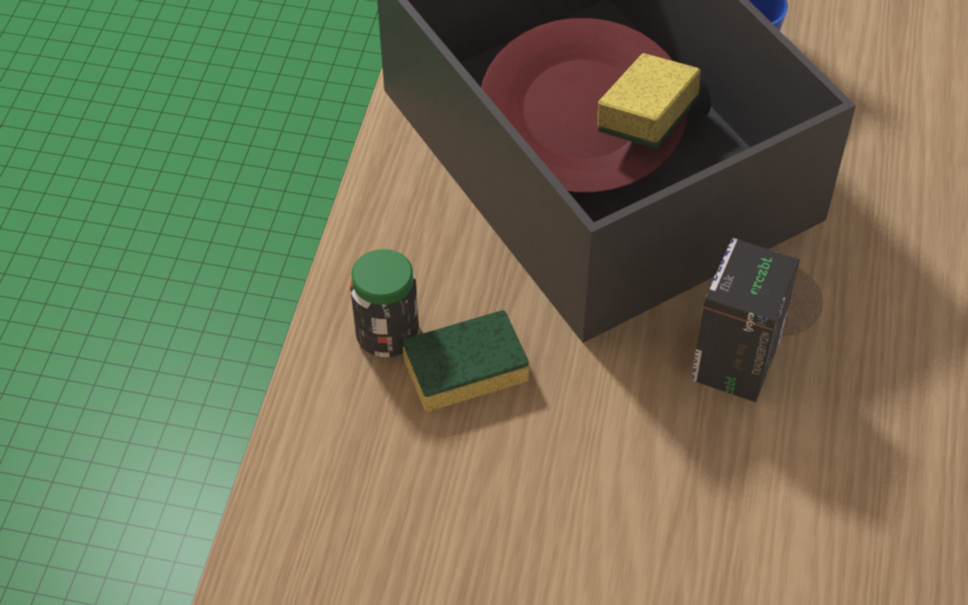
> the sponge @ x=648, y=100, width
Approx. 0.07 metres
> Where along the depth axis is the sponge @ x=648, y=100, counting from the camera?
Approx. 1.57 metres
